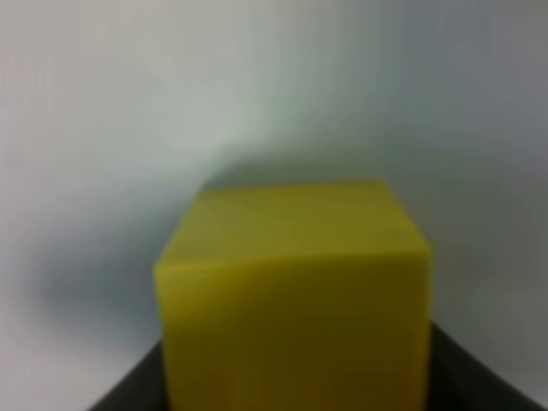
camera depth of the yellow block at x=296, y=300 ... 81 millimetres
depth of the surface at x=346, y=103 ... 103 millimetres
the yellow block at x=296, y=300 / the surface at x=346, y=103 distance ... 43 millimetres
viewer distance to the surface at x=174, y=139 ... 108 millimetres
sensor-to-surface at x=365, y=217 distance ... 92 millimetres
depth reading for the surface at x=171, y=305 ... 82 millimetres
